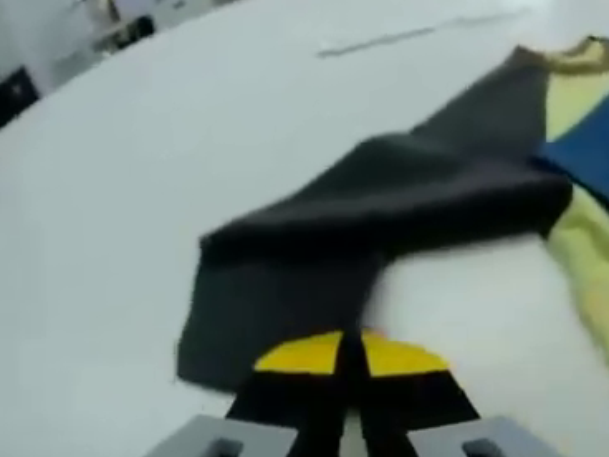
Q: please estimate depth for the dark grey sleeve near <366, 221>
1. 0.560 m
2. 0.155 m
3. 0.365 m
4. 0.237 m
A: 2.
Q: Estimate depth: pixel <283, 60>.
1. 0.359 m
2. 0.772 m
A: 1.
Q: How far does the camera sit from pixel <275, 0>?
1. 0.989 m
2. 0.626 m
3. 1.563 m
A: 2.
Q: Pixel <373, 363> and pixel <163, 341>: which one is nearer to the camera?
1. pixel <373, 363>
2. pixel <163, 341>
A: 1.
Q: Which is the closer of the two, pixel <412, 418> or pixel <212, 300>?
1. pixel <212, 300>
2. pixel <412, 418>
A: 2.
Q: What is the distance between the camera and pixel <533, 144>?
1. 0.167 m
2. 0.069 m
3. 0.045 m
4. 0.108 m
A: 1.
